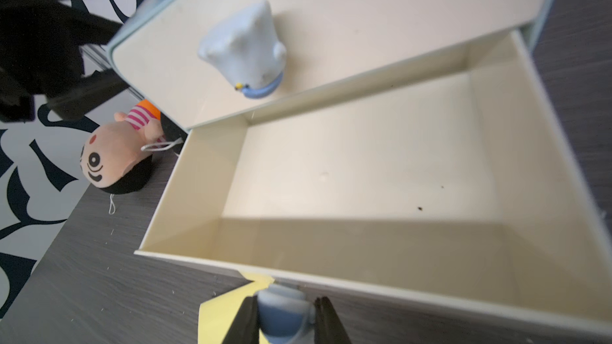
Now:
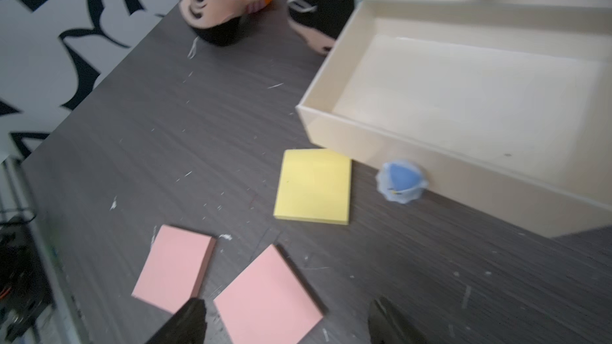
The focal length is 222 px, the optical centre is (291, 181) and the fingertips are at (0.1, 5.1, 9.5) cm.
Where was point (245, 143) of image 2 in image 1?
[162, 304]
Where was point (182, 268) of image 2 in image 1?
out of view
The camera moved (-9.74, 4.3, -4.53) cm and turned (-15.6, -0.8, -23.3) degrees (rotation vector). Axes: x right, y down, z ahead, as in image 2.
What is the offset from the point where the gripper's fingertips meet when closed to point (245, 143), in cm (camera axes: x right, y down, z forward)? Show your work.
In image 1: (162, 304)
Lens distortion: small
With the camera's turn undone = (162, 304) rotated by (15.6, 0.8, 23.3) degrees = (152, 181)
Shift in x = 152 - 245 = -93 px
Pixels from centre = 152 - 291 = -139 px
Depth = (focal length * move right - pixels from centre * move ahead) / shift = (222 * (-9.74) - (-139) * (-4.53)) / (-93) = (-2162.28 - 629.67) / (-93) = -2791.95 / (-93) = 30.0 cm
Right of the camera ~ -6.3 cm
Down from the camera ~ -4.8 cm
From the fingertips = (right, down, depth) - fingertips = (-6.3, -4.8, 30.0) - (0.1, 5.1, 9.5) = (-6.4, -9.9, 20.5) cm
Between the fingers? no
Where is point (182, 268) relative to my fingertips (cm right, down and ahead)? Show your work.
In image 1: out of view, so can't triangulate
Estimated depth ~ 24.6 cm
Right of the camera ~ -12.2 cm
Down from the camera ~ 9.0 cm
From the fingertips = (right, down, depth) - fingertips = (-12.2, 9.0, 24.6) - (0.1, 5.1, 9.5) = (-12.3, 3.9, 15.1) cm
Between the fingers? no
